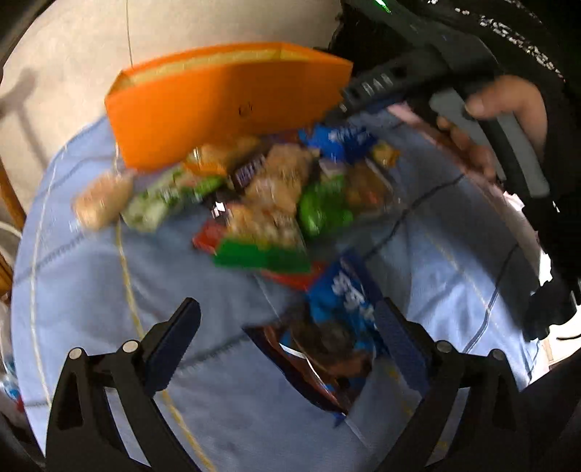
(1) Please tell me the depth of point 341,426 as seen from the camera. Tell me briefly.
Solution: Roughly 11.6 cm.
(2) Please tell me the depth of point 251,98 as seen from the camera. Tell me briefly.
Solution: Roughly 22.7 cm.
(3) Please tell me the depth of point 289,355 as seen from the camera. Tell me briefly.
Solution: Roughly 13.9 cm.
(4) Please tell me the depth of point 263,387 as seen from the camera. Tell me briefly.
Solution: Roughly 13.1 cm.
